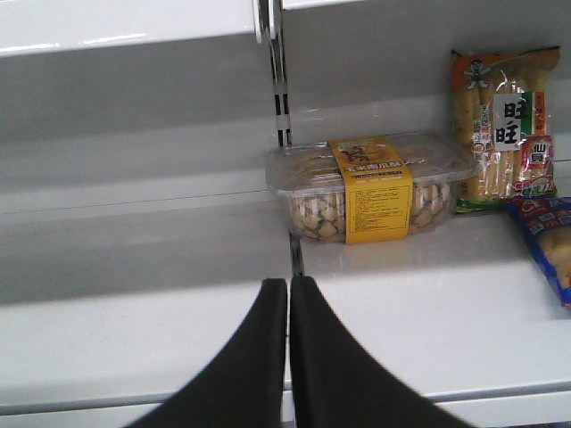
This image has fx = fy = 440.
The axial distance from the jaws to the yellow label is 35 centimeters.
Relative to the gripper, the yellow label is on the right.
